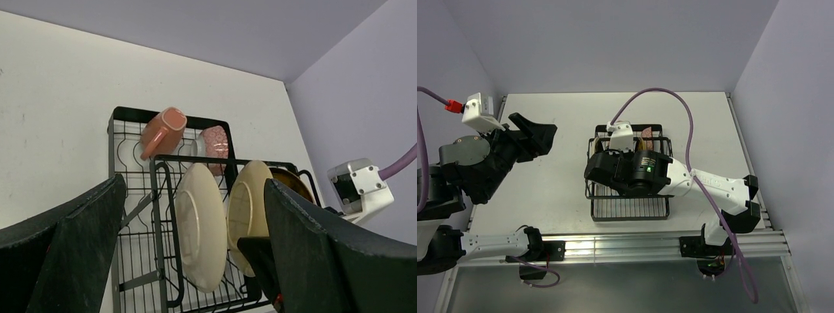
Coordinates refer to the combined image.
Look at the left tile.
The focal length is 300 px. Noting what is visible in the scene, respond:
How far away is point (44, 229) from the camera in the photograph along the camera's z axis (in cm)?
8.3

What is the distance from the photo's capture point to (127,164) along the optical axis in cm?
63.4

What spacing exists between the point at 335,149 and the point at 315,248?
0.952 metres

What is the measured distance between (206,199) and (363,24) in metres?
0.857

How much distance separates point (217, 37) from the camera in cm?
84.6

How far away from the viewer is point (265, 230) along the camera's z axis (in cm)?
35.5

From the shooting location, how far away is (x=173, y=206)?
0.356 m

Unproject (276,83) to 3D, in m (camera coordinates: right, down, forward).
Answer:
(0.243, -0.260, 1.070)

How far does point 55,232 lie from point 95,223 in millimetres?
28

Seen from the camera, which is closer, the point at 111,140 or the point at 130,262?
the point at 130,262

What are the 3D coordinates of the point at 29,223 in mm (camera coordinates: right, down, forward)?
(-53, 20, 89)

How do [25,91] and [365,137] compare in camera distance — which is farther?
[365,137]

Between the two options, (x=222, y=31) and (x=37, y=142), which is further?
(x=222, y=31)

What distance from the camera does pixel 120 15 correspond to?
720 mm

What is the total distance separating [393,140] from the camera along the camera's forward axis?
808 millimetres

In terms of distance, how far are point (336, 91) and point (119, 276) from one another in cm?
82.3

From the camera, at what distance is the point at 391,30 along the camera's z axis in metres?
0.823

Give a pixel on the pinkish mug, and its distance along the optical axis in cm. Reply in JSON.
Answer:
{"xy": [163, 130], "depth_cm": 58.6}
